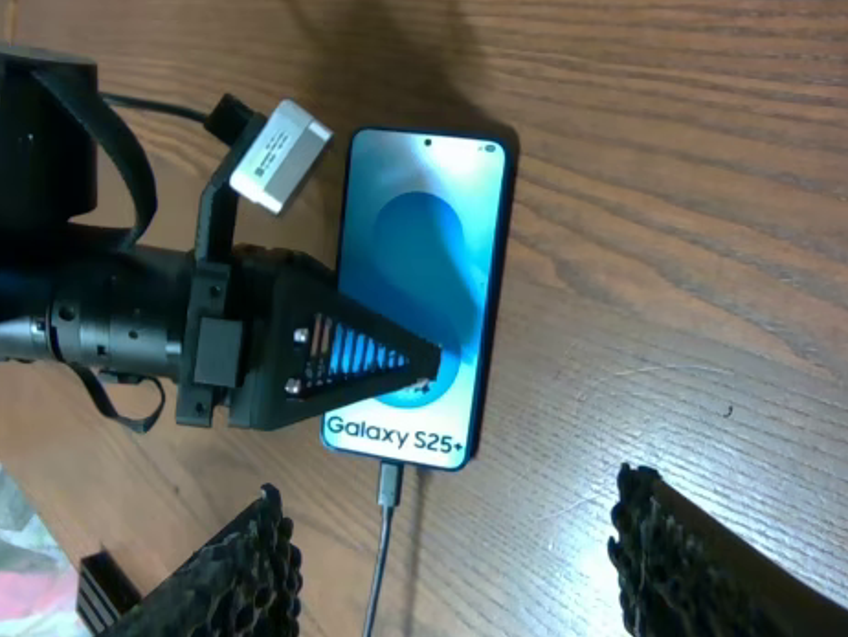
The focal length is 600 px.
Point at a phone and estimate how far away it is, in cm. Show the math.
Pixel: (430, 177)
Edge pixels: (400, 460), (434, 130)
Apparent span = √((434 - 400)² + (460 - 130)²) = 332 px
Actual span ≈ 15.9 cm
Depth = focal length · actual span / apparent span = 600 · 15.9 / 332 = 28.7 cm
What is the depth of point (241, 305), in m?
0.227
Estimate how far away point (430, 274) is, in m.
0.280
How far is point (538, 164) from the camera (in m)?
0.261
